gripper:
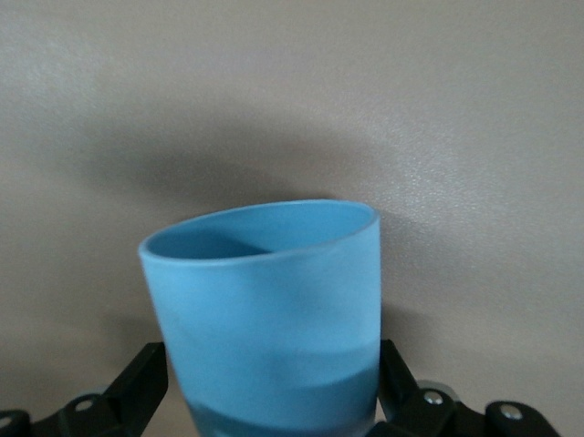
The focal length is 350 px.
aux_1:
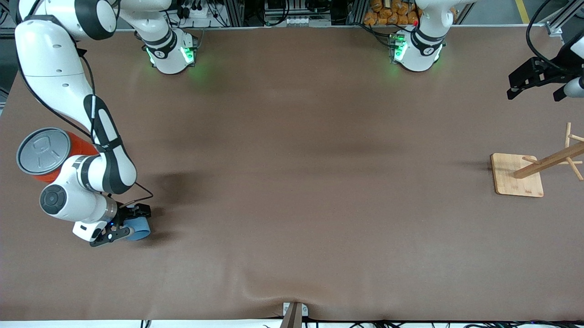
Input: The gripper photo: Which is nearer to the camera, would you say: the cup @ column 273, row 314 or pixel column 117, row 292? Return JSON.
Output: {"estimate": "cup @ column 273, row 314"}
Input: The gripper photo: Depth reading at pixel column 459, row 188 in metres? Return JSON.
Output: {"estimate_m": 0.149}
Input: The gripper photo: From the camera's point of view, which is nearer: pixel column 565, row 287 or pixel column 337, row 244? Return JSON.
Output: {"estimate": "pixel column 337, row 244"}
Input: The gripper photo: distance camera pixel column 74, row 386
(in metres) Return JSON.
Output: {"estimate_m": 0.173}
